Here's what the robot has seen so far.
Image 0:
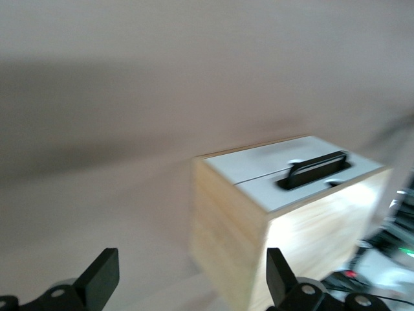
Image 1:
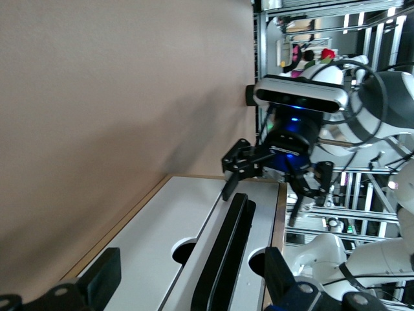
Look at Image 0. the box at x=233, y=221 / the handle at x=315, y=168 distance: 17.5 cm
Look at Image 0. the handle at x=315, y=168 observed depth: 44.3 cm
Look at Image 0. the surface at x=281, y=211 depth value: 36.0 cm
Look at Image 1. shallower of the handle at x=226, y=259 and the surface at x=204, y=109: the handle at x=226, y=259
